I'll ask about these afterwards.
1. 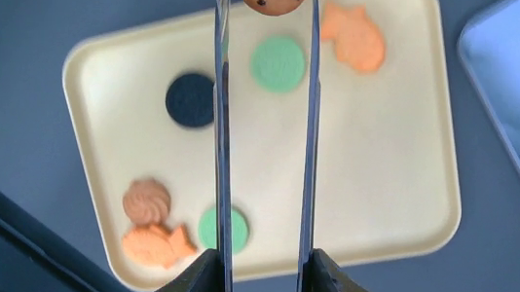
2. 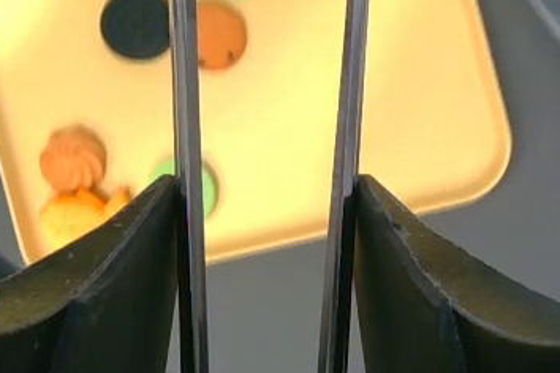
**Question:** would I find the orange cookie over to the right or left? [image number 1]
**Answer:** Right.

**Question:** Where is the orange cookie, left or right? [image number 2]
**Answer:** Left.

